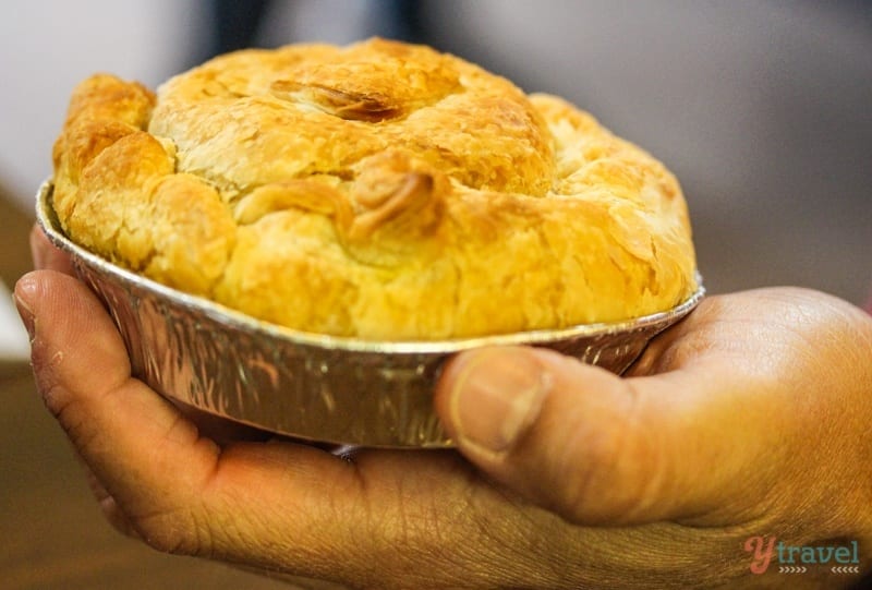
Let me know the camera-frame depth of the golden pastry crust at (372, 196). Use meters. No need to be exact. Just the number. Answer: 0.24
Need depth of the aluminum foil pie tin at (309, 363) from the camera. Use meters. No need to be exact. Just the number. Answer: 0.24
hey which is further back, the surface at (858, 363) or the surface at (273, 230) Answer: surface at (858, 363)
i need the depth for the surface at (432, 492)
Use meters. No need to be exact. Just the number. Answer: 0.28
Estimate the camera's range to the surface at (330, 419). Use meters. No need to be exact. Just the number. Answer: 0.25
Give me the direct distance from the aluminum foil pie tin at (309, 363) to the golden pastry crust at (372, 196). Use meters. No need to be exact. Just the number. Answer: 0.03
